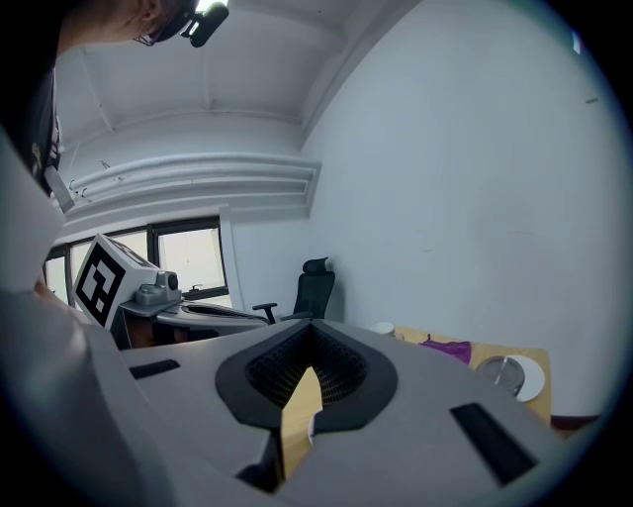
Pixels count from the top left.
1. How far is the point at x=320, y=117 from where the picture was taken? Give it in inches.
50.3 inches
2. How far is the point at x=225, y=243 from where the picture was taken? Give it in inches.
56.0 inches
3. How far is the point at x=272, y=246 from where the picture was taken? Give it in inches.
64.7 inches
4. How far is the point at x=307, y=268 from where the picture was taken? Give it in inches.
62.1 inches
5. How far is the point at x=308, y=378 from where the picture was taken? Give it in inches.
14.7 inches
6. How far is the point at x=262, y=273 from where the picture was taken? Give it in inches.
61.1 inches
